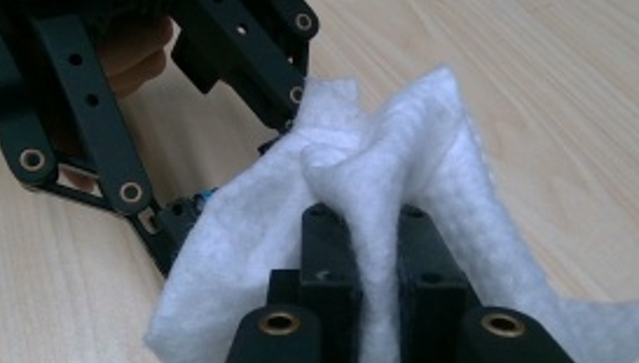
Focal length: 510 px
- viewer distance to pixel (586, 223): 20.4 cm
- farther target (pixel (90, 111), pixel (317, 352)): pixel (90, 111)
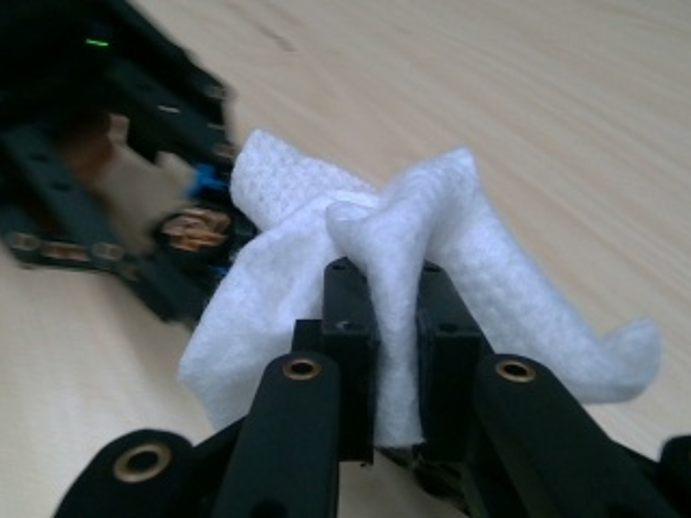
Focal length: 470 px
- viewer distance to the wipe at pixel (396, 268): 8.7 cm
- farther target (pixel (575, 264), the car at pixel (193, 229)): pixel (575, 264)
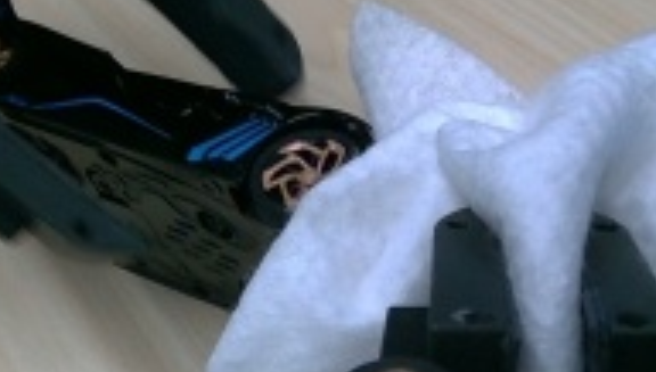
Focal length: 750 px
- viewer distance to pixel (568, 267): 8.2 cm
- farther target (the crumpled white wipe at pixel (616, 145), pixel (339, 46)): pixel (339, 46)
